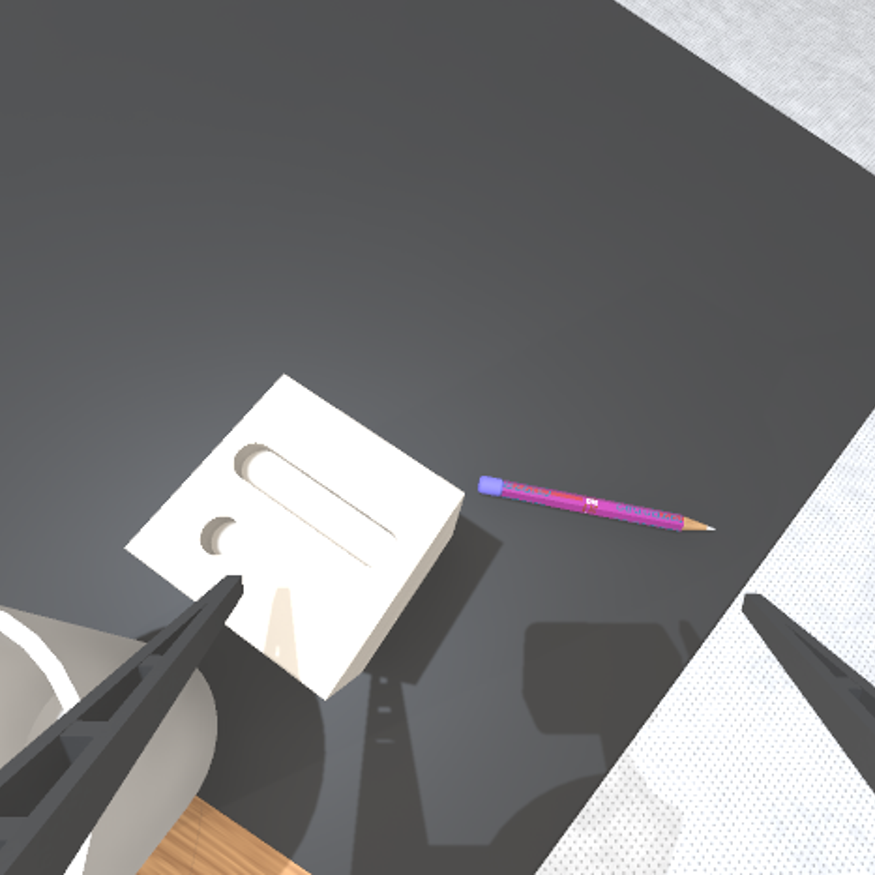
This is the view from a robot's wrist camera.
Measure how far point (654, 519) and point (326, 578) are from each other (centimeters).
approximately 14 cm
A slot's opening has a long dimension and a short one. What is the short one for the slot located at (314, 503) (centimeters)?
approximately 1 cm
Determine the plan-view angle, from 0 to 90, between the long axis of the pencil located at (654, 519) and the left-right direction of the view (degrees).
approximately 11°
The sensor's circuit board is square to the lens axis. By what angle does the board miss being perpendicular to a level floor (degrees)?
approximately 70°
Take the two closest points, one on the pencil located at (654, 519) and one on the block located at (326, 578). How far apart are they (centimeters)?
approximately 2 cm
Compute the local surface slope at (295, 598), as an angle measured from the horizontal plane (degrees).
approximately 0°
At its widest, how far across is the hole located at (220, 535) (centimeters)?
approximately 1 cm
